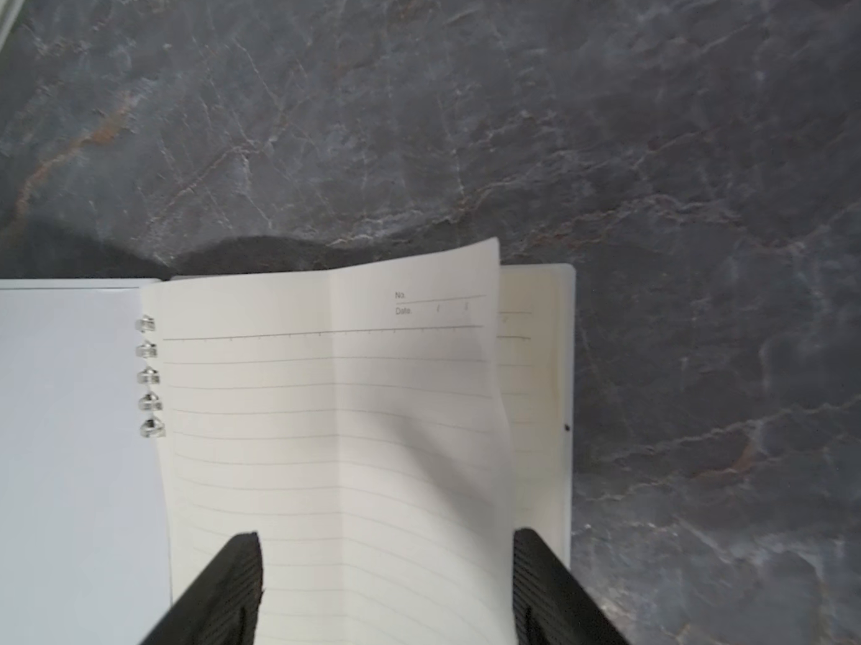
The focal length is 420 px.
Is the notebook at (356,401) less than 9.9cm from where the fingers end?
yes
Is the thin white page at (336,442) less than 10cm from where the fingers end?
yes
